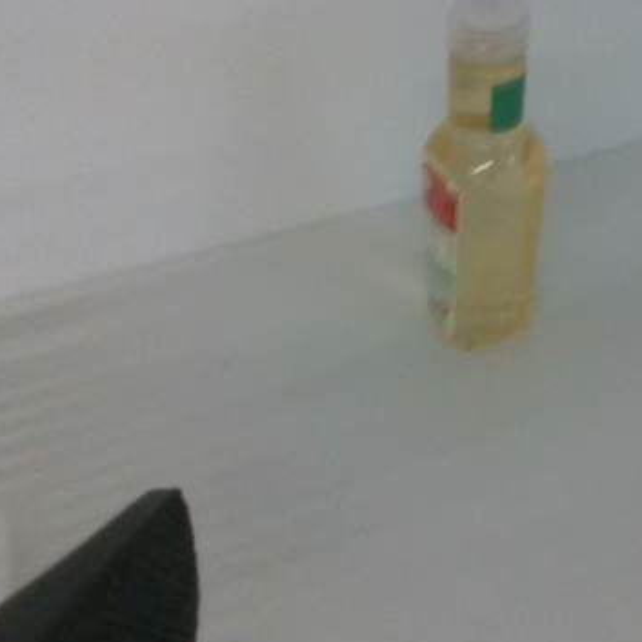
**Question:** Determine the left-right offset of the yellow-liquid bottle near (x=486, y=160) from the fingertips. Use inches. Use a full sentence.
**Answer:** I need to move sideways to line up with the yellow-liquid bottle near (x=486, y=160), and the move is 1.1 inches to the right.

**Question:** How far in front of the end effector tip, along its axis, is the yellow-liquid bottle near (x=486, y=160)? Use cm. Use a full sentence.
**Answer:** To be level with the yellow-liquid bottle near (x=486, y=160), the gripper must still advance 34.1 centimetres.

